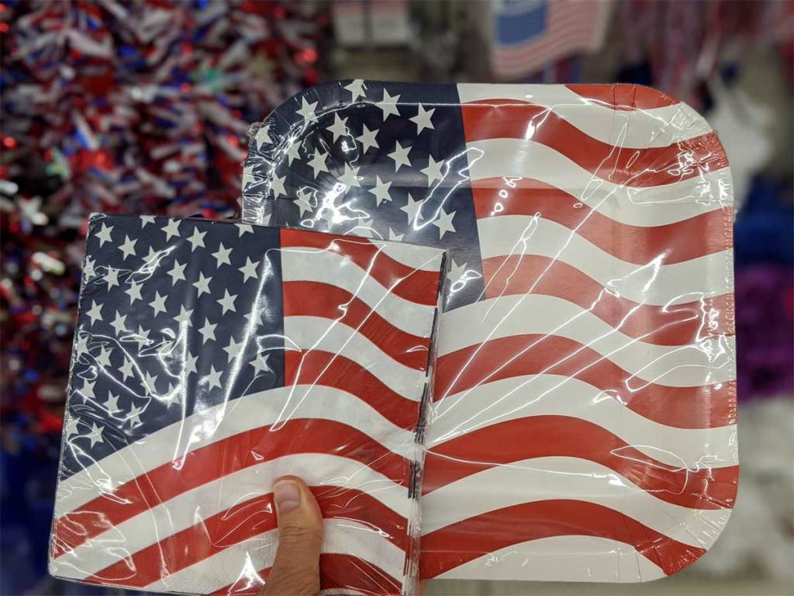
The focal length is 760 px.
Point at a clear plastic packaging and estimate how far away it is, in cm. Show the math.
Pixel: (543, 310)
Opposite edges: (417, 84), (679, 569)
Size in the image = sqrt((679 - 417)^2 + (569 - 84)^2) = 551 px
Actual size: about 25.7 cm
Depth = focal length * actual size / size in the image = 760 * 25.7 / 551 = 35.4 cm
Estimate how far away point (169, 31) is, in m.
0.453
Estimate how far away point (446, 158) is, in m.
0.359
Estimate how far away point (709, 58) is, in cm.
47.5
